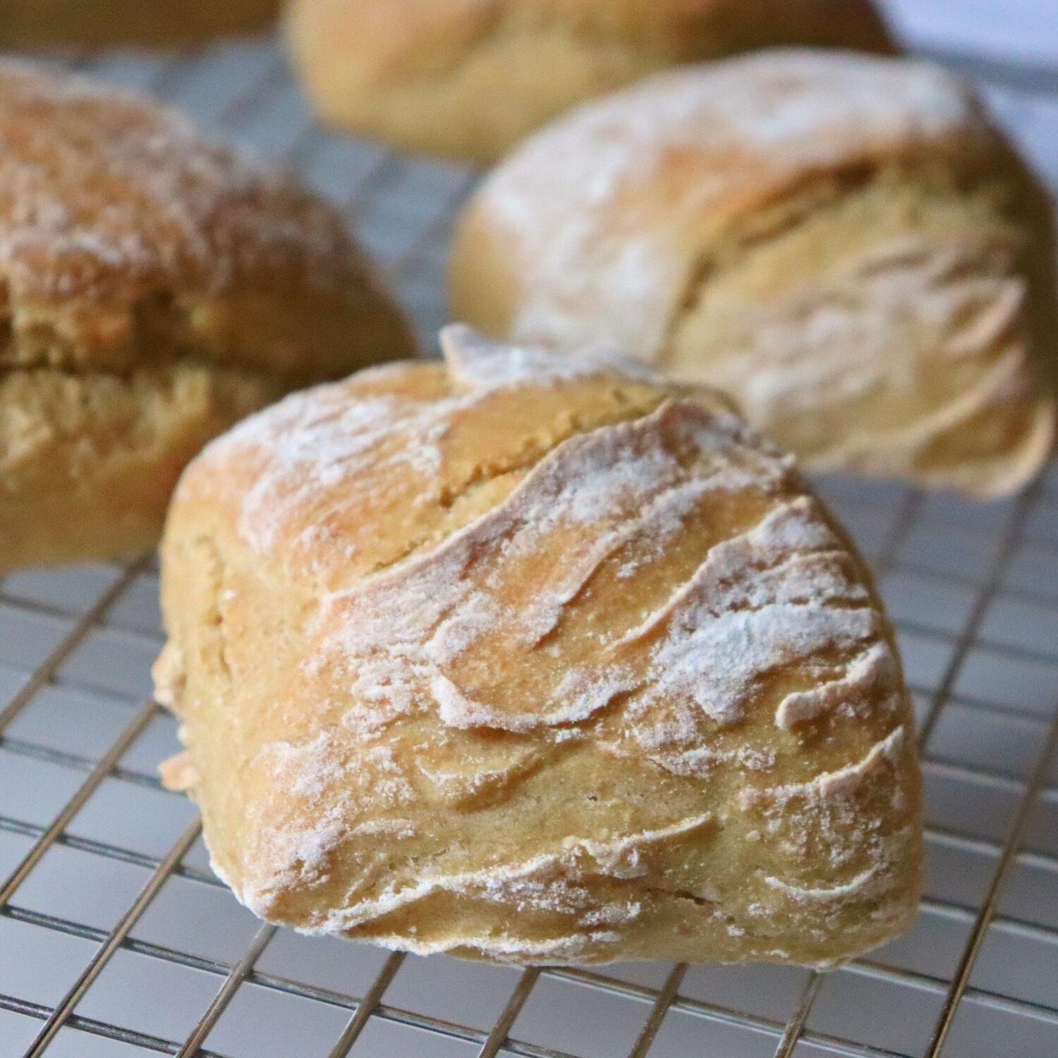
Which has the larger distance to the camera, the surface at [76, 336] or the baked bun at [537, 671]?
surface at [76, 336]
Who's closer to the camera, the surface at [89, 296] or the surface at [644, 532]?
surface at [644, 532]
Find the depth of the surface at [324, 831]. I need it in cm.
24.8
